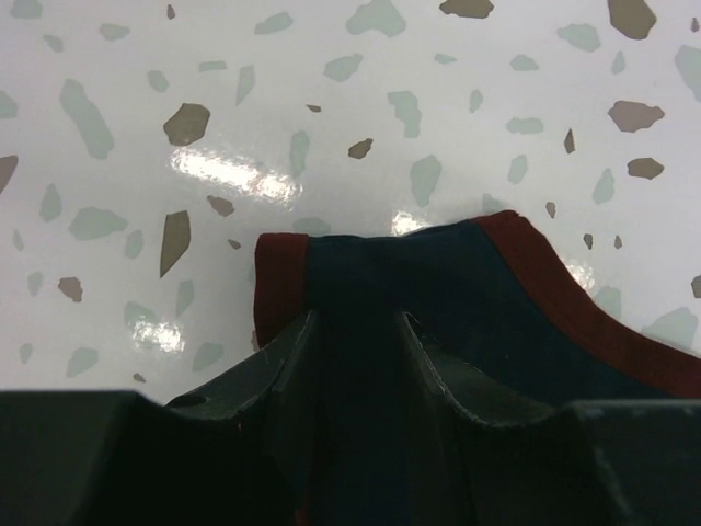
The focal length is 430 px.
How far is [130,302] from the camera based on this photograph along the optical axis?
6.66 inches

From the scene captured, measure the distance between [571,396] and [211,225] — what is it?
0.511 feet

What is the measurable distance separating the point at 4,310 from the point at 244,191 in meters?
0.107

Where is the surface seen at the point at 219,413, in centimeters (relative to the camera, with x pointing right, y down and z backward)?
(-2.0, 2.0, -6.1)

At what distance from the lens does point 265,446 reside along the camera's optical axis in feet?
0.221

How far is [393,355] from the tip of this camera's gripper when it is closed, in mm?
24

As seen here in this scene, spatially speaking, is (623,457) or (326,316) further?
(326,316)

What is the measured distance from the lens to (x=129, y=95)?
0.535 feet

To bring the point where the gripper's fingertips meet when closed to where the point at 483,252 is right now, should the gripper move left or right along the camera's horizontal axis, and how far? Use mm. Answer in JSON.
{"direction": "right", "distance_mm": 46}

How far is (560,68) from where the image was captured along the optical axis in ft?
0.535

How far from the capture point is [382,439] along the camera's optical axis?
0.543 feet

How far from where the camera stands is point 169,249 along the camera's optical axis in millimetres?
168

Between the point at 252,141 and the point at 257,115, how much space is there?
10mm

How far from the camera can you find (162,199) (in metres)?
0.166

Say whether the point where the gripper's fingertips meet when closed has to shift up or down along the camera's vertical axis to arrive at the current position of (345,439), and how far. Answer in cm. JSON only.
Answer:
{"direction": "down", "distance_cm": 4.7}

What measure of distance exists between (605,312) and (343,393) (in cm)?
10.6

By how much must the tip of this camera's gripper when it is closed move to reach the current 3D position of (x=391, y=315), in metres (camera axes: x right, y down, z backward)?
(0.013, -0.001, -0.010)

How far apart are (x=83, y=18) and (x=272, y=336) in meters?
0.140

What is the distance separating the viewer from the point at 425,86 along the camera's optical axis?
6.43 inches

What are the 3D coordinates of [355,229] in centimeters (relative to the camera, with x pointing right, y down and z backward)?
(-0.2, -1.6, -16.7)

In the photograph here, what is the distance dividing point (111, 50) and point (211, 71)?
0.039 meters

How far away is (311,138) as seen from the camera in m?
0.165

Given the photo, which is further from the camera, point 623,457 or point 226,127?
point 226,127

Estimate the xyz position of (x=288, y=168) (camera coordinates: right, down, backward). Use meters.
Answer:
(-0.027, -0.039, -0.165)

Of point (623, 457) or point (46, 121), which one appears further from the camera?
point (46, 121)
